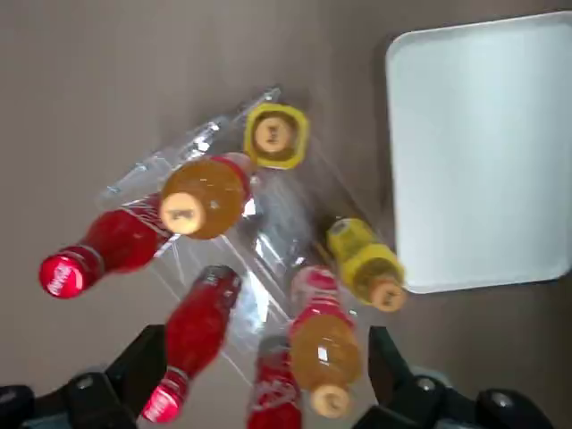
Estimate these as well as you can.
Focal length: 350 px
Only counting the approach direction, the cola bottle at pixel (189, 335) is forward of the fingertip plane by 0.101 m.
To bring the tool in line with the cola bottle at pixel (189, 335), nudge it left.
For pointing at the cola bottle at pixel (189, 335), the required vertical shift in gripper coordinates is down.
